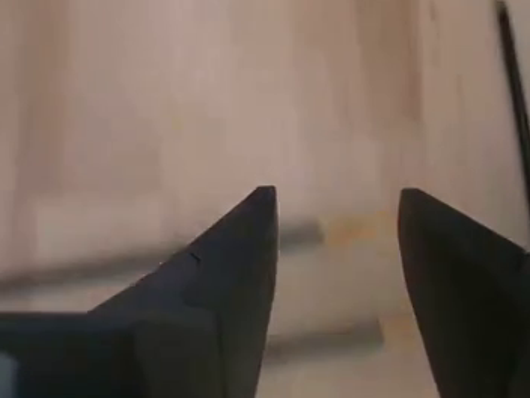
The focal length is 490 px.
What tool-frame translation puts the tip on the pale brush handle at pixel (x=94, y=264) in centimeters? Format: JSON Count right and up and forward as positive.
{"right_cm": -7.8, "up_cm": -3.4, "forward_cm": 3.9}
What's the planar correction from the current tool axis to the thin dark brush at pixel (x=518, y=116) in centimeters? Format: JSON Positive means right and up.
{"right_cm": 7.3, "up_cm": 0.2}
Suppose you drive the end effector forward by 20cm. Would you still come up short of the thin dark brush at pixel (x=518, y=116)? Format: JSON
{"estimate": false}
